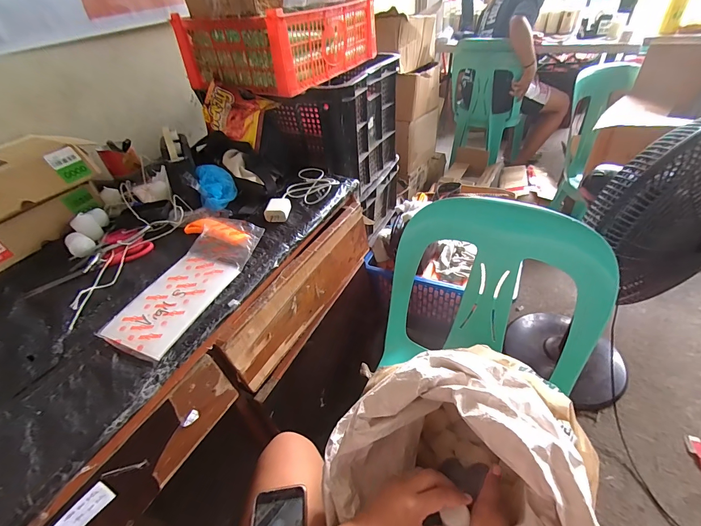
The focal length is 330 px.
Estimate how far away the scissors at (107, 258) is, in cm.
59.9
